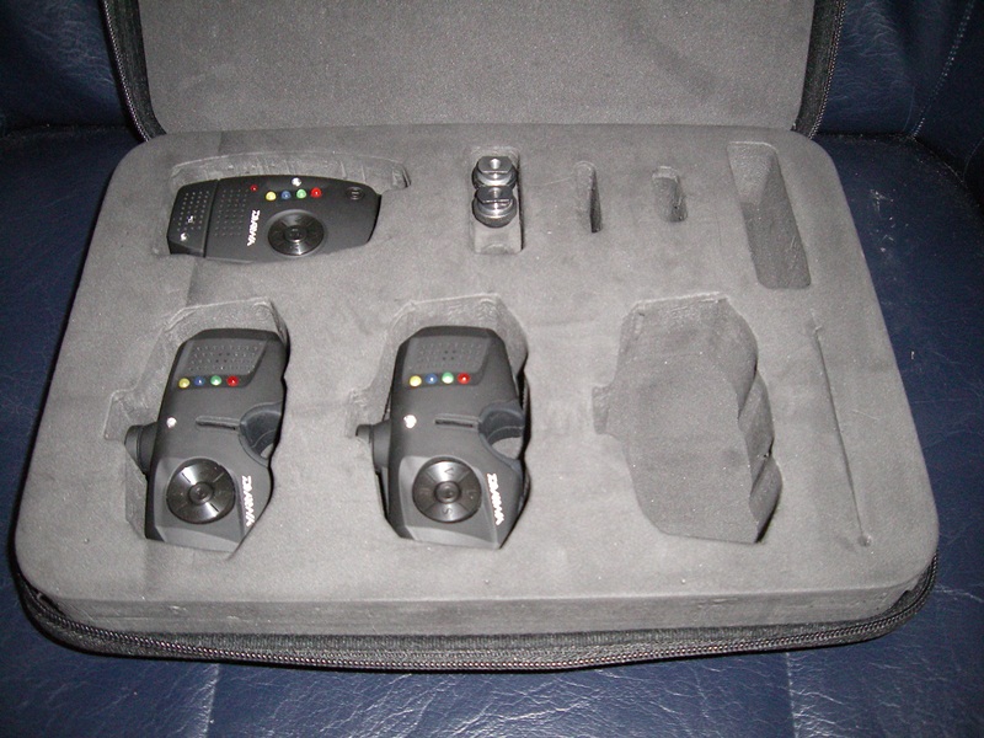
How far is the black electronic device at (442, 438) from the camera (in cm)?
49.7
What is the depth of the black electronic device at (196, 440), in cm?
49.7
